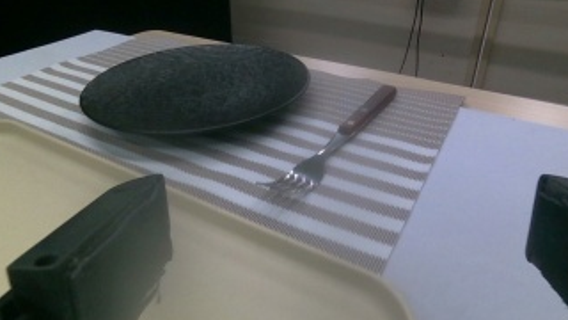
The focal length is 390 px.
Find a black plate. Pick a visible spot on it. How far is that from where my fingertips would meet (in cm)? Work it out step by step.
Where the fingertips would meet: pixel (344, 185), depth ≈ 11.2 cm
Black plate: pixel (197, 88), depth ≈ 38.5 cm
Forward = object depth - fingertip depth = 38.5 - 11.2 = 27.3 cm
Right of the fingertips ≈ -12.4 cm
Down from the fingertips ≈ -8.1 cm
Distance = √(forward² + right² + down²) = √(27.3² + (-12.4)² + (-8.1)²) = 31.1 cm
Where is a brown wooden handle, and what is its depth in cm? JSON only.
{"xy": [380, 98], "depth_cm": 35.4}
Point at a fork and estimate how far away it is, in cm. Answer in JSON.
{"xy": [299, 180], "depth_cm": 26.9}
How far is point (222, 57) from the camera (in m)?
0.433
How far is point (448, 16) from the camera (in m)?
1.342
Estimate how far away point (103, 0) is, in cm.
89.5
